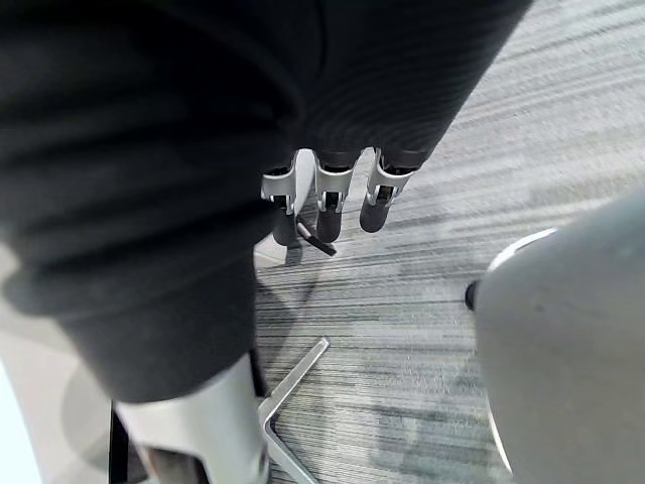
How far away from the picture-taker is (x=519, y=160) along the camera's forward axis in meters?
0.505

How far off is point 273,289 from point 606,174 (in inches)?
24.48

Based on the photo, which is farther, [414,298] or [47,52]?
[414,298]

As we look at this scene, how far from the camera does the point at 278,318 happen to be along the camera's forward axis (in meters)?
0.686

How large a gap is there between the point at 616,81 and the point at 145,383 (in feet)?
2.308

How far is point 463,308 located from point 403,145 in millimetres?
526

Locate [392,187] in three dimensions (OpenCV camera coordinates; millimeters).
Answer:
(35, -30, 133)

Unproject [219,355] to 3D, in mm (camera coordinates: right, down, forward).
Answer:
(-20, 21, 64)

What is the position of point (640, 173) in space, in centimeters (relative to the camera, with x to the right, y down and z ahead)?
(48.0, -11.9, 43.4)

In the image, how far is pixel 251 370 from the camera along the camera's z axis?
77 millimetres

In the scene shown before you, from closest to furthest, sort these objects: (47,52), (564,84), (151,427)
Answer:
(47,52)
(151,427)
(564,84)

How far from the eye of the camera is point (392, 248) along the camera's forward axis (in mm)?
591

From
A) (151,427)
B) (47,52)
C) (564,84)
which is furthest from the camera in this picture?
(564,84)

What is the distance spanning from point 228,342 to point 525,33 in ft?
2.348

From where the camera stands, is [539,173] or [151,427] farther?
[539,173]

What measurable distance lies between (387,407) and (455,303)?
0.762 feet

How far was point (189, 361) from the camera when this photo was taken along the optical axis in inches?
2.38

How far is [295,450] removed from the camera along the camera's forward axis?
635mm

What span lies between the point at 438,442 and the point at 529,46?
697 mm

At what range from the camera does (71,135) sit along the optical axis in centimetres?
3.8

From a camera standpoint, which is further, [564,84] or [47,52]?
[564,84]

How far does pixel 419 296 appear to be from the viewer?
56.3cm

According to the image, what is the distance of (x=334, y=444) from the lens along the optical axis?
605 millimetres
